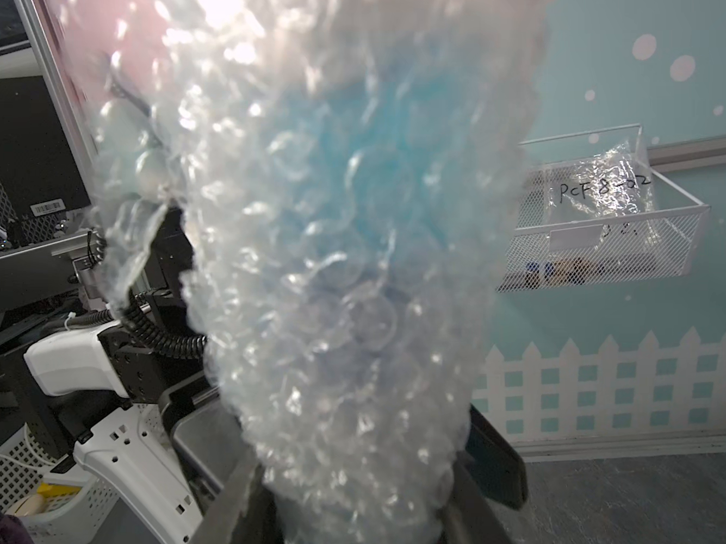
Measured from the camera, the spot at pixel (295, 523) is 7.6 centimeters away.
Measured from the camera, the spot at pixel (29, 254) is 70.9 centimeters away.
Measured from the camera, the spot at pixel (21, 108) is 60.4 centimeters away.
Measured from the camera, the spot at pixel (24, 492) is 68.1 centimeters away.
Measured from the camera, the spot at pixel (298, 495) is 7.3 centimeters away.
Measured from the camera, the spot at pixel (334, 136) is 4.7 centimeters away.
